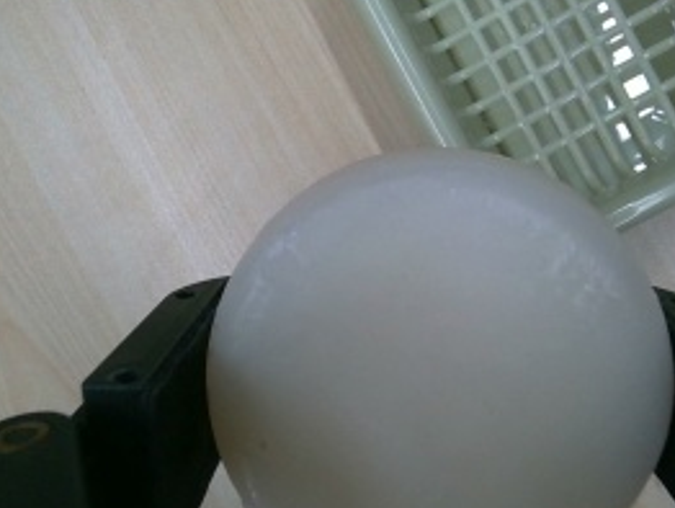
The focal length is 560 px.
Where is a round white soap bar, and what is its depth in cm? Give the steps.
Location: (441, 354)
Opposite edges: (209, 364), (671, 364)
Size in the image = 671 − 209 = 462 px
Real size ≈ 6.5 cm
Distance = focal length × real size / size in the image = 560 × 6.5 / 462 = 7.9 cm
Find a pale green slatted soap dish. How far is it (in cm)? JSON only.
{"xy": [606, 70], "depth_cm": 15.7}
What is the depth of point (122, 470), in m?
0.068
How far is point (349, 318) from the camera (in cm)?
7.3
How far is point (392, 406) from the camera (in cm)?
7.4
